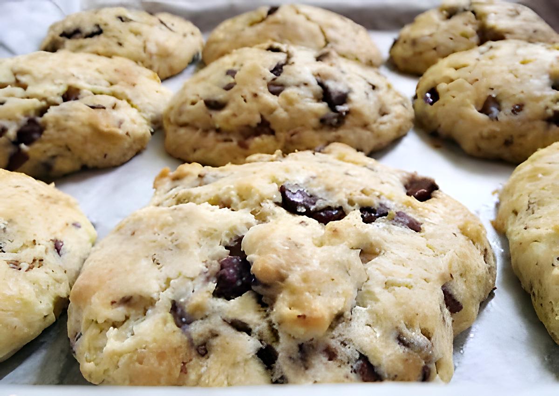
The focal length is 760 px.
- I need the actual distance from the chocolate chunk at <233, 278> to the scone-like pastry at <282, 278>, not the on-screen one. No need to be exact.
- 1 cm.
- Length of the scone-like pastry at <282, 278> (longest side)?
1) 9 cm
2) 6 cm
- 1
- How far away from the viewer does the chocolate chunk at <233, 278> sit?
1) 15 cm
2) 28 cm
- 1
